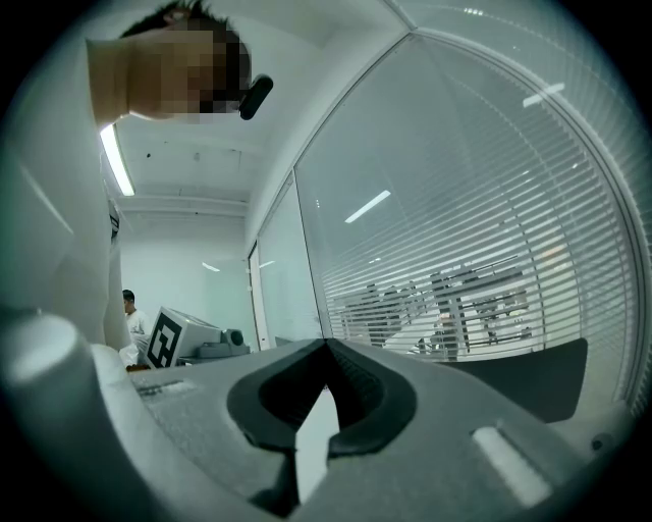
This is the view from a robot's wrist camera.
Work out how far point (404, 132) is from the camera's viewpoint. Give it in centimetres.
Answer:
Somewhere near 44.0 cm.
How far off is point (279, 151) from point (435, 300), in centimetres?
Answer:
Around 180.7 cm, point to point.
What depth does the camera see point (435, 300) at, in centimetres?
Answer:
Maybe 40.2 cm.
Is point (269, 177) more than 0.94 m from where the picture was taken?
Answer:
yep
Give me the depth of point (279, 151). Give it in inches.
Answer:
54.3 in from the camera.
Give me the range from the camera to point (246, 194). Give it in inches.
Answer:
Approximately 98.8 in.
